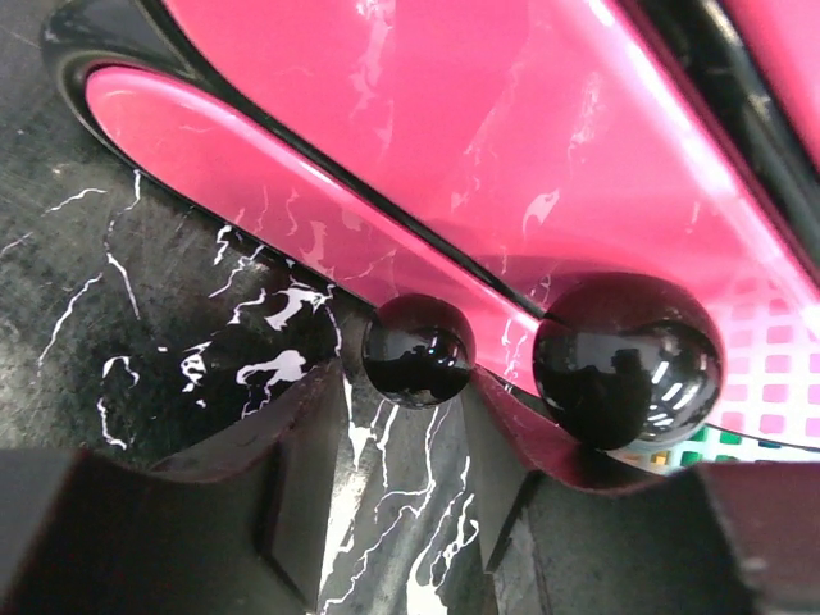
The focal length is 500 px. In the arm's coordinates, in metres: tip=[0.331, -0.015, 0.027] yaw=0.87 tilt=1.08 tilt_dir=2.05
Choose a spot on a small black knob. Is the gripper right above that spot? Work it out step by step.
Small black knob: pixel (418, 349)
Spot straight below the gripper: (405, 376)
Error right in the picture ≈ -0.016 m, ignoring height (the point only appears right of the landing spot because of the viewpoint)
Error up in the picture ≈ 0.007 m
Picture right, in the arm's axes = (cos(yaw), sin(yaw)) = (cos(0.87), sin(0.87)) = (0.645, 0.764)
Picture up, in the arm's axes = (-sin(yaw), cos(yaw)) = (-0.764, 0.645)
Move = error right × picture right + error up × picture up = -0.016 × (0.645, 0.764) + 0.007 × (-0.764, 0.645) = (-0.016, -0.008) m
Goal = tip + move = (0.331, -0.015) + (-0.016, -0.008) = (0.315, -0.023) m
Distance to move = √((-0.016)² + (-0.008)²) = 0.018 m
Lined up (within 0.02 m)? 0.018 < 0.02, so yes
